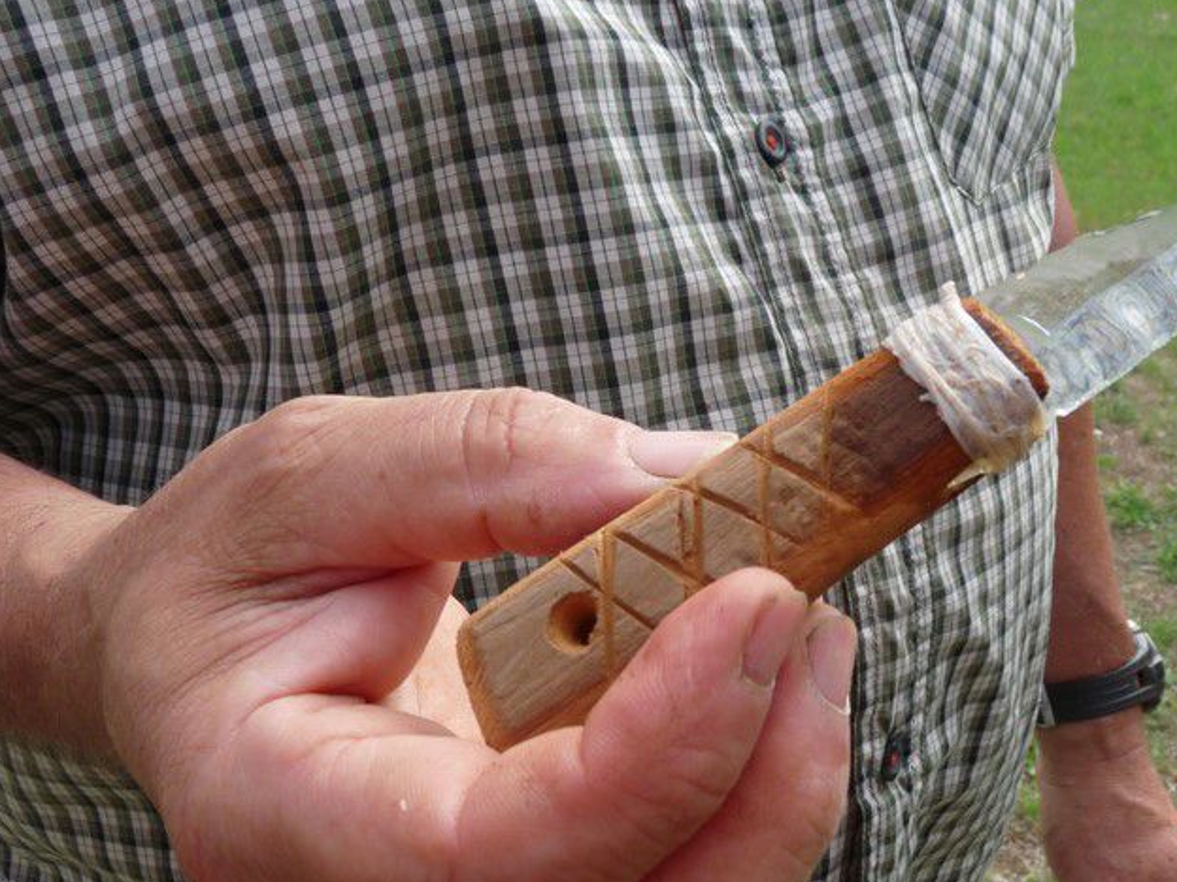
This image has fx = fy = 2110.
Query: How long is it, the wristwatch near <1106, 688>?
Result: 6.3 cm
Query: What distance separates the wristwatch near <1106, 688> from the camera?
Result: 94.5 cm
